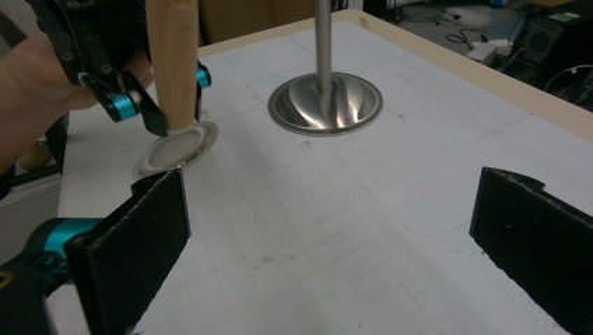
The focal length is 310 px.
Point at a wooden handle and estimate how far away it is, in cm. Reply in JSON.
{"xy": [171, 14], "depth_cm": 14.4}
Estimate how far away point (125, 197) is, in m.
0.305
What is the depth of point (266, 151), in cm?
33.6
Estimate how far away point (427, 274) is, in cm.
22.2
